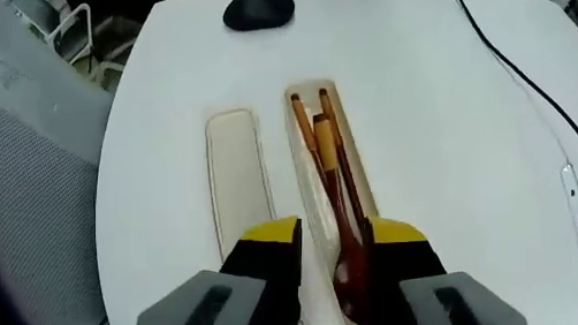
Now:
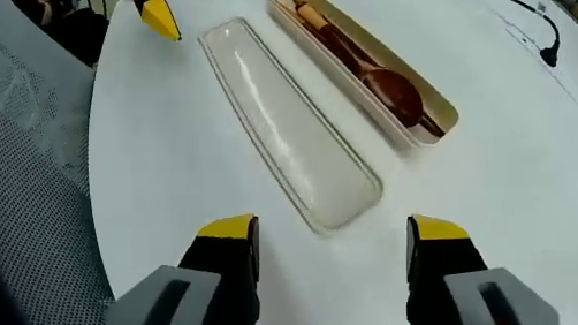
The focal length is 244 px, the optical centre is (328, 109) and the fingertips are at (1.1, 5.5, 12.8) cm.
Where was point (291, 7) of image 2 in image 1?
[310, 115]
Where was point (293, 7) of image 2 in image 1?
[311, 116]
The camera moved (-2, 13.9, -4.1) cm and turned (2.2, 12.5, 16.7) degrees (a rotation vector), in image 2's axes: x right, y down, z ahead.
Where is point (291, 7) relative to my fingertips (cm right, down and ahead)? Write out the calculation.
Same point in image 1: (310, 115)
Lens distortion: small
Corrected for the turn = (310, 115) rotated by (-2.2, -12.5, -16.7) degrees = (259, 138)
Disparity in y = 138 - 7 = 131 px
Pixels from centre = 138 - 109 = 29 px
Depth = (focal length * move down - pixels from centre * move ahead) / disparity = (244 * 13.9 - 29 * (-4.1)) / 131 = (3391.6 - (-118.9)) / 131 = 3510.5 / 131 = 26.8 cm
Right of the camera ~ -4.4 cm
Down from the camera ~ -12.0 cm
Offset = (right, down, depth) - fingertips = (-4.4, -12.0, 26.8) - (1.1, 5.5, 12.8) = (-5.5, -17.5, 14.0) cm
Between the fingers? no
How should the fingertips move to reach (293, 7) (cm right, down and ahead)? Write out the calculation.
Same point in image 1: (311, 116)
Lens distortion: small
Corrected for the turn = (311, 116) rotated by (-2.2, -12.5, -16.7) degrees = (261, 138)
Disparity in y = 138 - 7 = 131 px
Pixels from centre = 138 - 109 = 29 px
Depth = (focal length * move down - pixels from centre * move ahead) / disparity = (244 * 13.9 - 29 * (-4.1)) / 131 = (3391.6 - (-118.9)) / 131 = 3510.5 / 131 = 26.8 cm
Right of the camera ~ -4.2 cm
Down from the camera ~ -12.0 cm
Offset = (right, down, depth) - fingertips = (-4.2, -12.0, 26.8) - (1.1, 5.5, 12.8) = (-5.3, -17.5, 14.0) cm
Between the fingers? no
